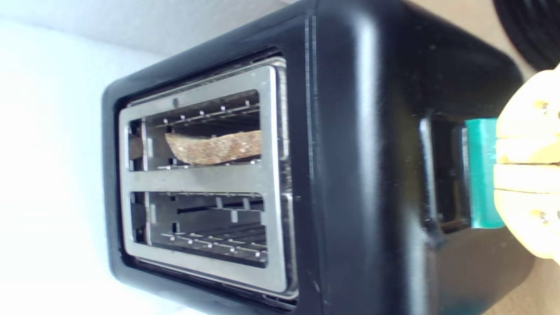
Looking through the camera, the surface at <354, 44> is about twenty-four centimetres away.
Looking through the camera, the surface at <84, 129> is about fifty-three centimetres away.
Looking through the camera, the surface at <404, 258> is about twenty-three centimetres away.
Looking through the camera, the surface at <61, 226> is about forty-eight centimetres away.
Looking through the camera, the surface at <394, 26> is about twenty-three centimetres away.
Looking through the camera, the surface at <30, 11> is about forty-eight centimetres away.
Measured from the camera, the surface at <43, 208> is forty-seven centimetres away.
